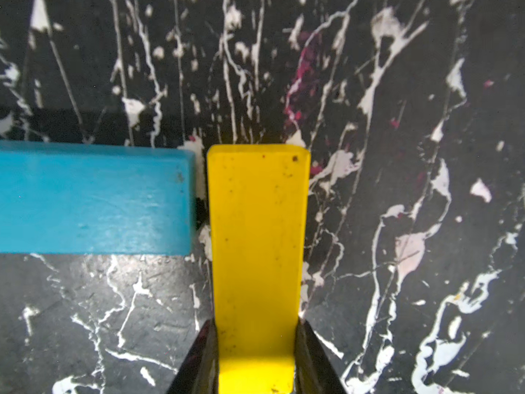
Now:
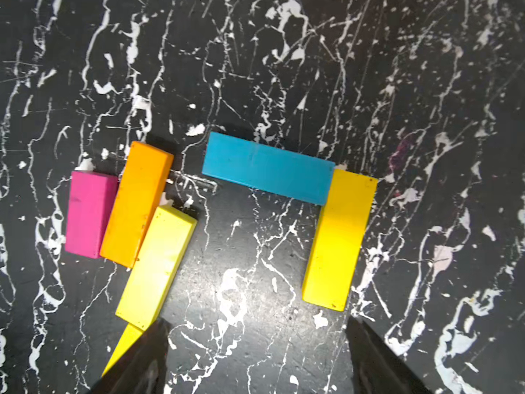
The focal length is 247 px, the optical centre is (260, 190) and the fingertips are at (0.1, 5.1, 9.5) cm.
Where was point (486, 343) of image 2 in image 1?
[479, 341]
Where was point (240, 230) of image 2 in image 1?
[41, 320]
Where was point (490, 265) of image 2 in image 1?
[484, 240]
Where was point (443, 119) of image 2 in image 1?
out of view
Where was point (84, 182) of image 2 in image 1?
out of view
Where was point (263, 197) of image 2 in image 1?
[54, 255]
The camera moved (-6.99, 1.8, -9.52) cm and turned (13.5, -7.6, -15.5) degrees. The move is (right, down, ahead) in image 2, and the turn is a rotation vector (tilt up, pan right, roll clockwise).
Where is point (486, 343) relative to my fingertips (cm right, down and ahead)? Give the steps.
In image 1: (479, 341)
Lens distortion: small
Without the rotation = (479, 341) rotated by (-13.5, 7.6, 15.5) degrees = (536, 562)
Disparity in y = 562 - 343 = 219 px
Pixels from centre = 562 - 190 = 372 px
Depth = (focal length * move down - pixels from centre * move ahead) / disparity = (247 * 1.8 - 372 * (-9.52)) / 219 = (444.6 - (-3541.44)) / 219 = 3986.04 / 219 = 18.2 cm
Right of the camera ≈ 16.8 cm
Down from the camera ≈ 10.5 cm
From the fingertips = (right, down, depth) - fingertips = (16.8, 10.5, 18.2) - (0.1, 5.1, 9.5) = (16.7, 5.4, 8.7) cm
Is that point where the fingertips would close? no
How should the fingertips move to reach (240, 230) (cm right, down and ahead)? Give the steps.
In image 1: (41, 320)
Lens distortion: small
Without the rotation = (41, 320) rotated by (-13.5, 7.6, 15.5) degrees = (38, 319)
Disparity in x = 38 - 240 = -202 px
Pixels from centre = 38 - 260 = -222 px
Depth = (focal length * move right - pixels from centre * move ahead) / disparity = (247 * (-6.99) - (-222) * (-9.52)) / (-202) = (-1726.53 - 2113.44) / (-202) = -3839.97 / (-202) = 19.0 cm
Right of the camera ≈ -1.5 cm
Down from the camera ≈ 2.8 cm
From the fingertips = (right, down, depth) - fingertips = (-1.5, 2.8, 19.0) - (0.1, 5.1, 9.5) = (-1.6, -2.3, 9.5) cm
Is that point where the fingertips would close? no
